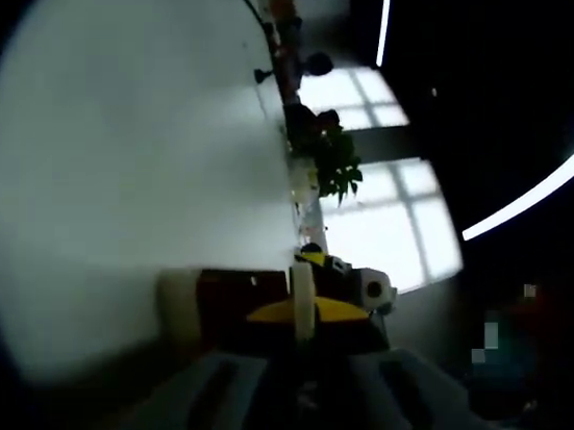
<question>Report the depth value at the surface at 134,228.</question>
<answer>Approx. 0.3 feet</answer>
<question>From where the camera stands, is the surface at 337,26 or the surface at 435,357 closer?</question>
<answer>The surface at 435,357</answer>
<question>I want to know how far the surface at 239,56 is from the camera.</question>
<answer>Approx. 1.2 feet</answer>
